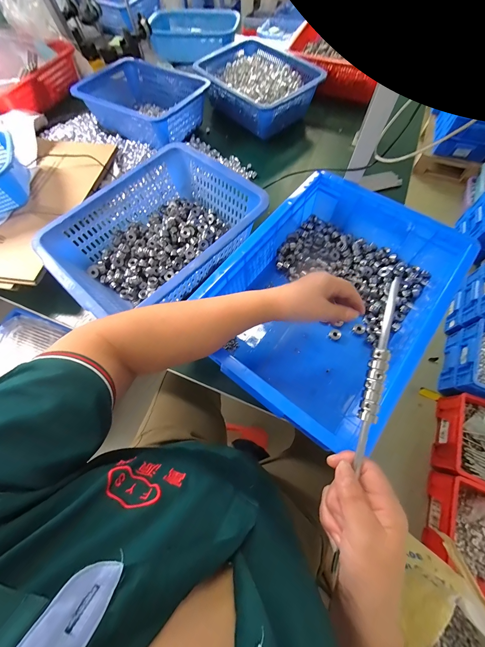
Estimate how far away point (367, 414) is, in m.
0.25
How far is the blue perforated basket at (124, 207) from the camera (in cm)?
46.6
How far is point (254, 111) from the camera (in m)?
0.65
